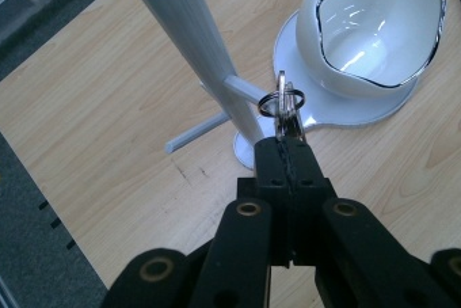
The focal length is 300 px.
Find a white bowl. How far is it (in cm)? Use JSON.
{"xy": [368, 30], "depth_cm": 33.8}
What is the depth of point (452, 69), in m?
0.334
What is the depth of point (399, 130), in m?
0.327
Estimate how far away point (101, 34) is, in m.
0.406
